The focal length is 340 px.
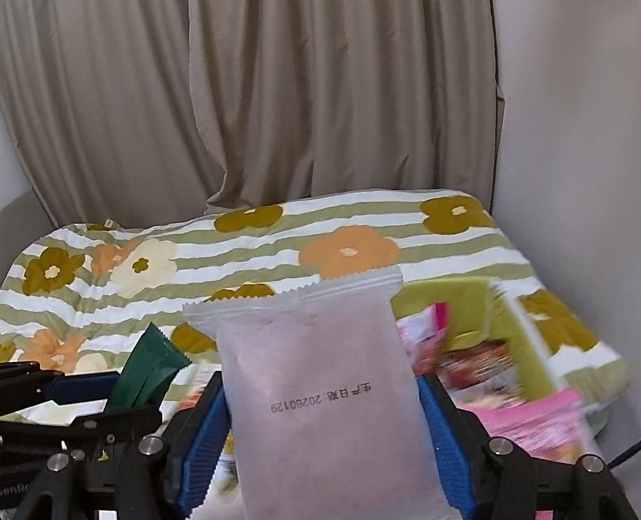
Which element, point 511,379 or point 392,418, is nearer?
point 392,418

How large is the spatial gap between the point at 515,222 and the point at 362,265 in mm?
688

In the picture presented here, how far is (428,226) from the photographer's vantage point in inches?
41.49

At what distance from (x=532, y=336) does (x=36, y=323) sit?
1.287m

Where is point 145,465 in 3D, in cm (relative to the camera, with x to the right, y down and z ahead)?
(-4.2, 4.7, 6.1)

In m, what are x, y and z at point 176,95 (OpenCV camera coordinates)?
(-0.588, -0.690, 1.187)

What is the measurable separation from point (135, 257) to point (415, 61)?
1.278 m

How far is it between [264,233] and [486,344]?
93.7cm

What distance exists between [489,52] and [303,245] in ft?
3.357

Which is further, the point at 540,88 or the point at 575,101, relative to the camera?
the point at 540,88

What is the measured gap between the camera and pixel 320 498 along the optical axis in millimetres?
85

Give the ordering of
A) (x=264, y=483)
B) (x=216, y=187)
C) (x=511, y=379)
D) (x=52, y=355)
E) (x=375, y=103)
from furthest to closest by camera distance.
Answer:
(x=216, y=187) > (x=375, y=103) > (x=52, y=355) > (x=511, y=379) > (x=264, y=483)

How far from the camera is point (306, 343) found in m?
0.103

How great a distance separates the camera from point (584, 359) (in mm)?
471

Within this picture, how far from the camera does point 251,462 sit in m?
0.089

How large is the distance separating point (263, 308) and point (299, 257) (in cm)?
90.1

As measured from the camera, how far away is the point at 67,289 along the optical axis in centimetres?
99.0

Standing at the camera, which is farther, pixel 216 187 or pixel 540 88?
pixel 216 187

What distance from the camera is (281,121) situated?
1243mm

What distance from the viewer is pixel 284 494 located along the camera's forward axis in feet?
0.280

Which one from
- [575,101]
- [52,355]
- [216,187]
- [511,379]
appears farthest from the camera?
[216,187]

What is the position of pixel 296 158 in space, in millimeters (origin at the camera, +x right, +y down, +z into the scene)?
(-100, -435, 1391)

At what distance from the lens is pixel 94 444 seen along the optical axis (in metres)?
0.110
